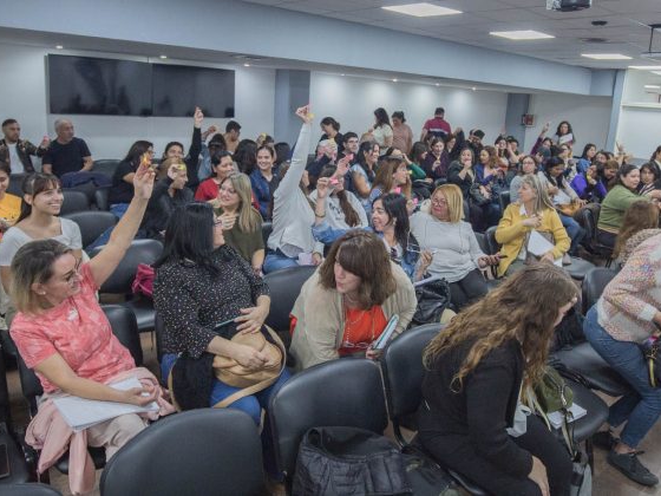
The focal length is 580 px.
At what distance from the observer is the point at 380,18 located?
6.99m

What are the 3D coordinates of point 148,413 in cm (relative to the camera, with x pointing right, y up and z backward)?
(-72, -66, -229)

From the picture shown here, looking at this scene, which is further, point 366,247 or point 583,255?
point 583,255

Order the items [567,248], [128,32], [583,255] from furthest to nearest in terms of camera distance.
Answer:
[583,255]
[128,32]
[567,248]

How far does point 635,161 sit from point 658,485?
1142cm

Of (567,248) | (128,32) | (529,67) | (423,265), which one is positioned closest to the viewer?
(423,265)

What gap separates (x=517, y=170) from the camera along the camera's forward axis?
8275 millimetres

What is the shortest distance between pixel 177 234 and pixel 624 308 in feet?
7.17

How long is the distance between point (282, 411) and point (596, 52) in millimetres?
9334

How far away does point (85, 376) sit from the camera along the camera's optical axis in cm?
230

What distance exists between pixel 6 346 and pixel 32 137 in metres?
5.44

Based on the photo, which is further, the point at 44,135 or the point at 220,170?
the point at 44,135

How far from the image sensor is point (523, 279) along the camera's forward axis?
82.7 inches

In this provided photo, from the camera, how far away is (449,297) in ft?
11.8

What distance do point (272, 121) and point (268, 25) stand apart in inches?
143

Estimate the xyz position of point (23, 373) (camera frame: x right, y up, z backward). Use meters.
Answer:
(-1.26, -0.52, -2.38)

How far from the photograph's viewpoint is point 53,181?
10.4ft

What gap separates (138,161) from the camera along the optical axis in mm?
5296

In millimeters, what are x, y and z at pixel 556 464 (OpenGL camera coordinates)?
(883, -846, -2245)

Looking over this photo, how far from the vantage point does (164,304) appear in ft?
8.36

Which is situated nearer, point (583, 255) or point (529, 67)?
point (583, 255)

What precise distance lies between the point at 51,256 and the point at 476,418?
1660 millimetres

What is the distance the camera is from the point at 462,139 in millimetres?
9474
